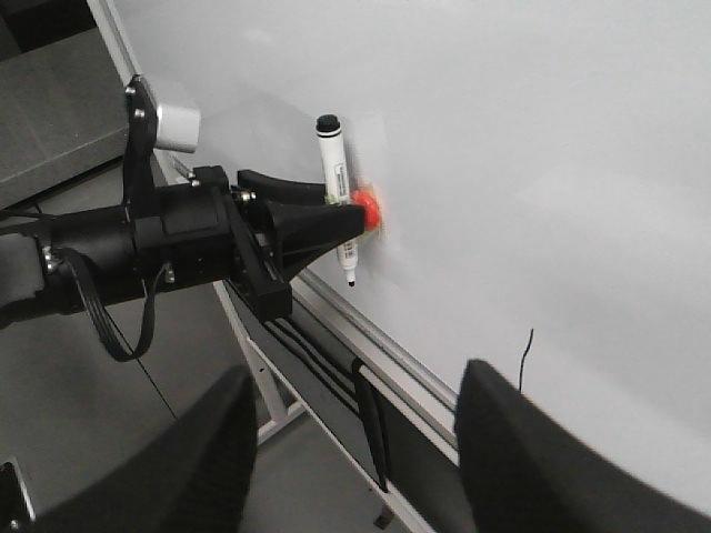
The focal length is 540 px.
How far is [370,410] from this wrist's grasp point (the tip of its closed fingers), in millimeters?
535

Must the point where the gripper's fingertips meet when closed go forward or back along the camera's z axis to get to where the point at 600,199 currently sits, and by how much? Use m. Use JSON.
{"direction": "forward", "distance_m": 0.099}

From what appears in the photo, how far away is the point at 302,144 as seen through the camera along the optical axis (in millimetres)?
405

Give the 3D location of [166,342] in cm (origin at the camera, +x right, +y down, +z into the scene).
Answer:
(-39.2, 17.7, 110.4)

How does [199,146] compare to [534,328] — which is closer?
[534,328]

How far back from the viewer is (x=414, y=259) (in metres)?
0.36

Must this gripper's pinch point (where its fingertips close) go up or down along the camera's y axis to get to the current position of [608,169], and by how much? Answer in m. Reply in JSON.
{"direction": "up", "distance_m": 0.064}

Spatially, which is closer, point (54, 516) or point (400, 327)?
point (54, 516)

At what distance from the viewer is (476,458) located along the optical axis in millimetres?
102

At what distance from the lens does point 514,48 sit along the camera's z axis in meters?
0.21

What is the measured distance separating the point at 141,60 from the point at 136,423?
820 millimetres

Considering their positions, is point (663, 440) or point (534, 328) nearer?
point (663, 440)

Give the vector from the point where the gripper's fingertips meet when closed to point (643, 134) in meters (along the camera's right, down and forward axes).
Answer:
(0.097, -0.073, 0.071)

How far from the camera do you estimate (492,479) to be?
0.09m

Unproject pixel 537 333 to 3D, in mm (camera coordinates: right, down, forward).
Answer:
(95, 42, 292)

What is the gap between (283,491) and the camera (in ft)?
4.09

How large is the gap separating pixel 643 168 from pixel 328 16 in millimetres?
186

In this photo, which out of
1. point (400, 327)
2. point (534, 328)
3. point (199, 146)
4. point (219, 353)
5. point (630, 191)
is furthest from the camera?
point (219, 353)

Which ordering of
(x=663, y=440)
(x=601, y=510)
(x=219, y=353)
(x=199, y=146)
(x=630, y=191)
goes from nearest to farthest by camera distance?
1. (x=601, y=510)
2. (x=630, y=191)
3. (x=663, y=440)
4. (x=199, y=146)
5. (x=219, y=353)

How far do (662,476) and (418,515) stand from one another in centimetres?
50.6

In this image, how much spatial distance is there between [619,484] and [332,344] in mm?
539

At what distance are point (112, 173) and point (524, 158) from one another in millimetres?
790

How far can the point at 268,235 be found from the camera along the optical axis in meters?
0.31

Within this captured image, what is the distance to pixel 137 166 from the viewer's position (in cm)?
28.2

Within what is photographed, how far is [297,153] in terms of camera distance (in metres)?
0.42

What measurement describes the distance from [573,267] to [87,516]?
22.3cm

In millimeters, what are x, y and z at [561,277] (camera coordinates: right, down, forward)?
(94, 10, 255)
